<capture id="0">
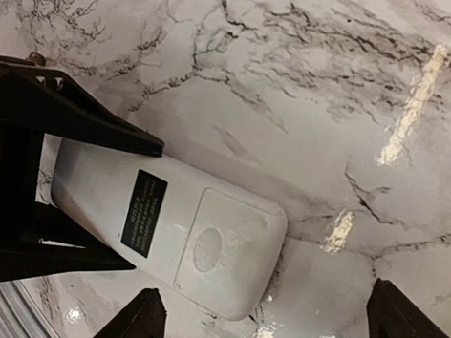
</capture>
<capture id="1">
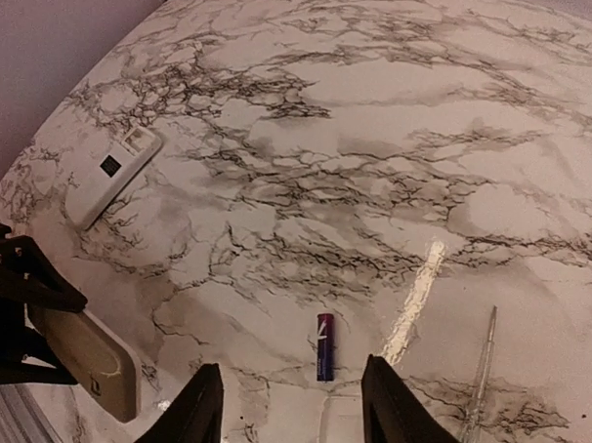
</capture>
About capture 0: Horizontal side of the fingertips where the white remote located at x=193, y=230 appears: left
